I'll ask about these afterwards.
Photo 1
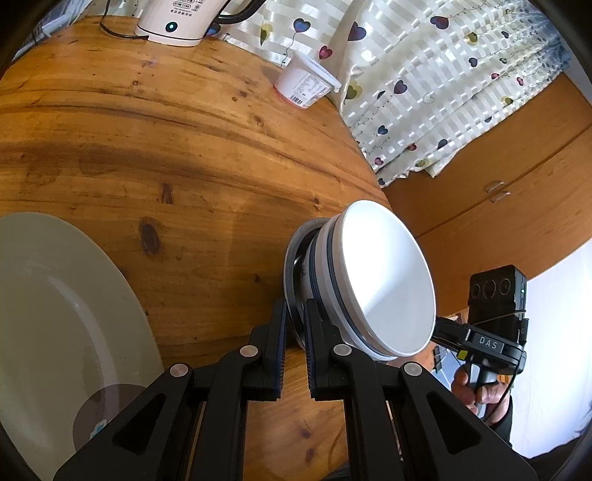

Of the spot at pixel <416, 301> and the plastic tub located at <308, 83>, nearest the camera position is the spot at pixel <416, 301>.
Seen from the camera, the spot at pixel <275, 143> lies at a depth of 27 cm.
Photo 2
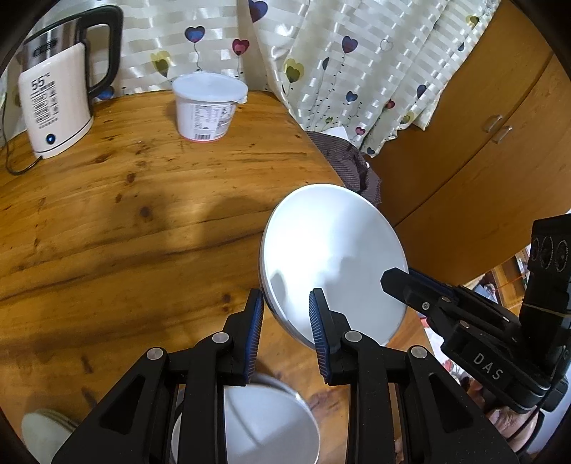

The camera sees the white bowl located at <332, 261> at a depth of 17 cm.
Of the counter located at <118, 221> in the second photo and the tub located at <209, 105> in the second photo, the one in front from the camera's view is the counter.
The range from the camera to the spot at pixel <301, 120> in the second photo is 64 cm.
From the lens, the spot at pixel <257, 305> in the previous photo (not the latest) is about 16 cm away.
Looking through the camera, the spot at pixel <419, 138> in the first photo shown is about 80 cm away.
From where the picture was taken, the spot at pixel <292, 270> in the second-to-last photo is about 14 cm away.
